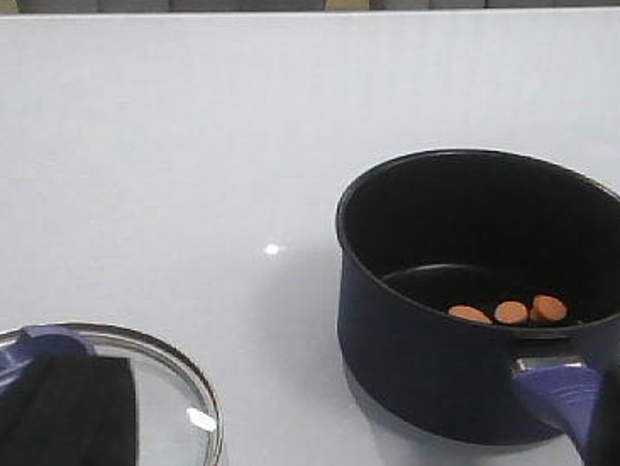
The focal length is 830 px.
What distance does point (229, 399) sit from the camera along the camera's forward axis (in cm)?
44.6

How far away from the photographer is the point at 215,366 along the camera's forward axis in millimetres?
466

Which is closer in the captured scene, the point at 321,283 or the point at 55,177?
the point at 321,283

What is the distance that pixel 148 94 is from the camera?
0.741m

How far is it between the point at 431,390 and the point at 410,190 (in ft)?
0.472

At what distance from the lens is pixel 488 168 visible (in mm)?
495

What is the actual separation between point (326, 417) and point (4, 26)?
23.47 inches

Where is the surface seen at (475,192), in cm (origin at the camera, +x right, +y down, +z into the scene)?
(10.2, -2.5, 50.7)

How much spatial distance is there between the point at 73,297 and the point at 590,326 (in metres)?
0.304

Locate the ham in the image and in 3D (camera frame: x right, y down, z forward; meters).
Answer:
[509,309], at (0.122, 0.047, 0.504)

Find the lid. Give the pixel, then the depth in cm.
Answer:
(170, 438), 42.3 cm

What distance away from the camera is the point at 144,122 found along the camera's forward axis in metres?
0.697

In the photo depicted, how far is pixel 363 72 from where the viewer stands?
0.799m

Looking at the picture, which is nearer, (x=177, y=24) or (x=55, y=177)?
(x=55, y=177)

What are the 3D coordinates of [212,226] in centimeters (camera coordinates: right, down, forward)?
(-6.7, -0.5, 57.6)

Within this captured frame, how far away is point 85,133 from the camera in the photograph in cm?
68.0

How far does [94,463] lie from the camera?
0.093 m

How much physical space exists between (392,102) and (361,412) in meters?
0.379

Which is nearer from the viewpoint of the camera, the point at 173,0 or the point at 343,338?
the point at 343,338
